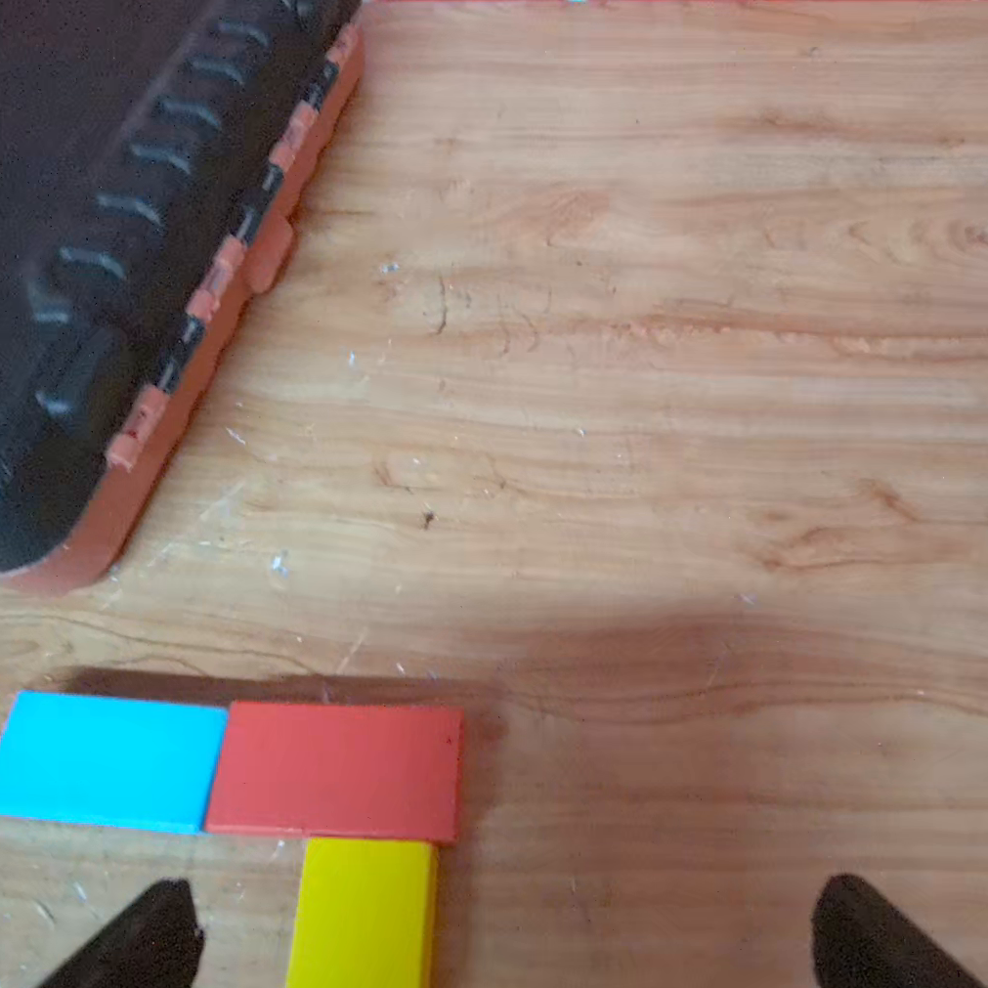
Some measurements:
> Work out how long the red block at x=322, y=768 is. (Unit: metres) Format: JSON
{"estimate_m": 0.061}
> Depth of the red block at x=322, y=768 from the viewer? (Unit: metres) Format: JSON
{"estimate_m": 0.166}
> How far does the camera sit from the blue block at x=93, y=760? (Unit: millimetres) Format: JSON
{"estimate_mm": 167}
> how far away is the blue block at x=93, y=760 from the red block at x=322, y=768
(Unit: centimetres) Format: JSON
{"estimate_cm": 5.9}
